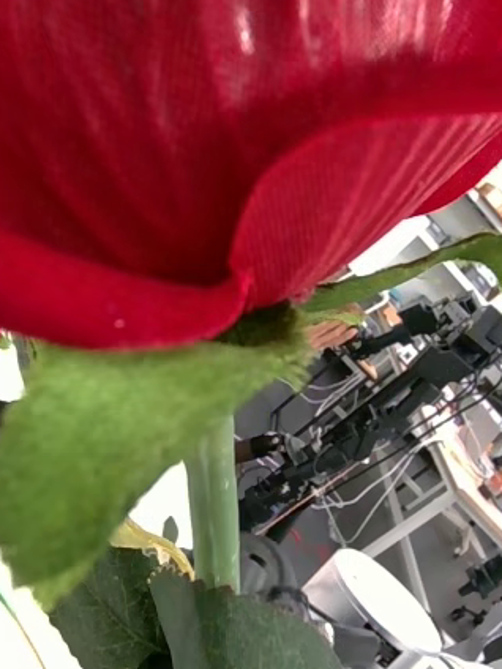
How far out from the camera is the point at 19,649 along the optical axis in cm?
48.1

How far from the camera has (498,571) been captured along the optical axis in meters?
2.151

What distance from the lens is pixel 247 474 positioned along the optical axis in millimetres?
1117

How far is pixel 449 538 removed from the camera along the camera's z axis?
4372mm

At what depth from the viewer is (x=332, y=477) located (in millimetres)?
974

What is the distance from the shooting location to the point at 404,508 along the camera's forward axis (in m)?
3.395

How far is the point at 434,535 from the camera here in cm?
422.0

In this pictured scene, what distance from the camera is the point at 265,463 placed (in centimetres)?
110.5

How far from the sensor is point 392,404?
3.130 ft
